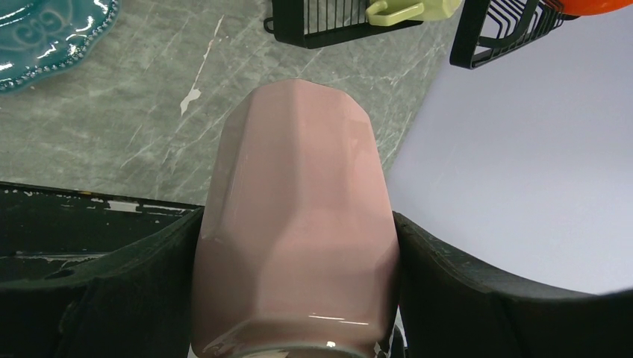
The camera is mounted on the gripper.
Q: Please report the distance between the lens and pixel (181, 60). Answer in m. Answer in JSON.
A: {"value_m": 0.327}
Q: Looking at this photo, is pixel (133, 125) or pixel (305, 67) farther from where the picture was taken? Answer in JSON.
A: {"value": "pixel (305, 67)"}
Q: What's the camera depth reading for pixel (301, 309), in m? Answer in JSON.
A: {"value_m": 0.083}
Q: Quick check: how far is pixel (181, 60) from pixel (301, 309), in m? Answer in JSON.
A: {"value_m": 0.319}
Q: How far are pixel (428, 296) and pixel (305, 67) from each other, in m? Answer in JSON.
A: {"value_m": 0.418}
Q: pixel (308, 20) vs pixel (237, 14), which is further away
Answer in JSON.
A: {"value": "pixel (308, 20)"}
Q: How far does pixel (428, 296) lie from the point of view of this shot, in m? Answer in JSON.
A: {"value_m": 0.097}
